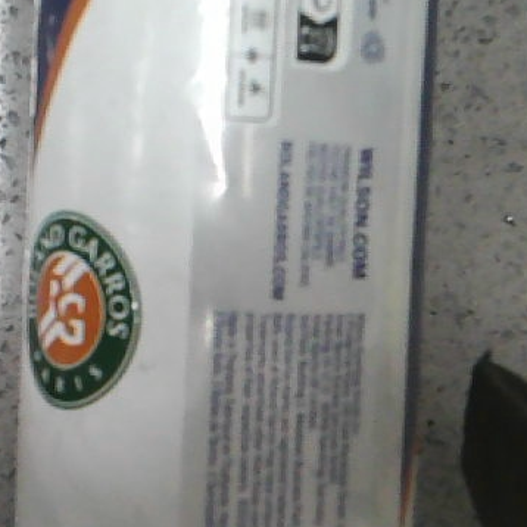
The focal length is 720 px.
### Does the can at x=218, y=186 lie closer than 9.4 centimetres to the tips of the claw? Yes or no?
Yes.

